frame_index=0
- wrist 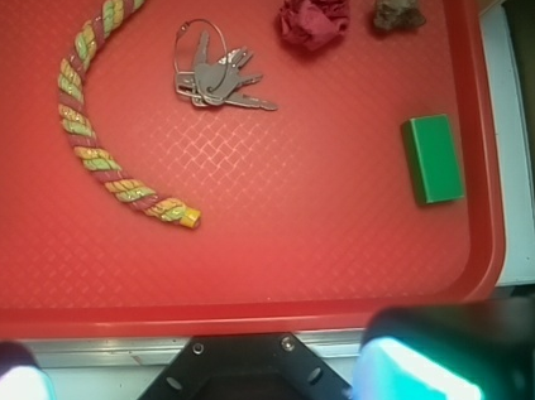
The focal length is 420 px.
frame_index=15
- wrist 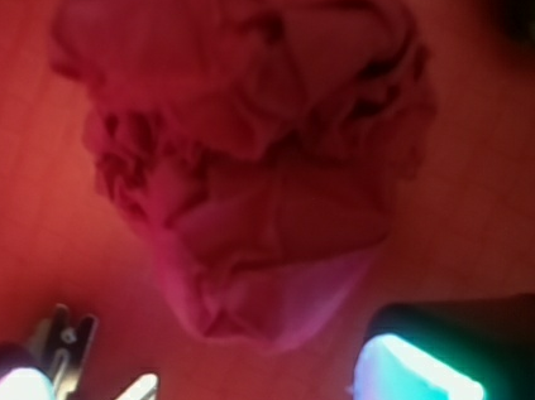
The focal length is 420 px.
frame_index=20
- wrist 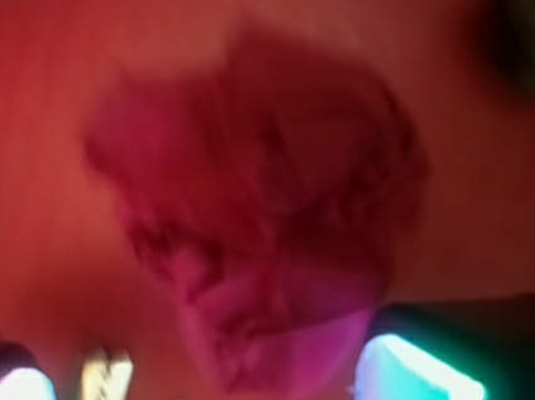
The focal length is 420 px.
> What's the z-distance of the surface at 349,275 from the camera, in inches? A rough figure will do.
2 in.
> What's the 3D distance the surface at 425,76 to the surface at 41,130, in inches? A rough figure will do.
3 in.
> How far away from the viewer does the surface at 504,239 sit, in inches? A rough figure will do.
3 in.
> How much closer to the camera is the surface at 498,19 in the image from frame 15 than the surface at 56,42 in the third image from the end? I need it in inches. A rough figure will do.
8 in.
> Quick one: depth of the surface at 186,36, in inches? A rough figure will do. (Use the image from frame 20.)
3 in.
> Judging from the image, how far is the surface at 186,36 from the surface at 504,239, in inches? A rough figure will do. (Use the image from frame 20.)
3 in.
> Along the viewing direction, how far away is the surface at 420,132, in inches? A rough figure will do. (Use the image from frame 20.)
3 in.
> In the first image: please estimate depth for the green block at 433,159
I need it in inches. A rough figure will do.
12 in.
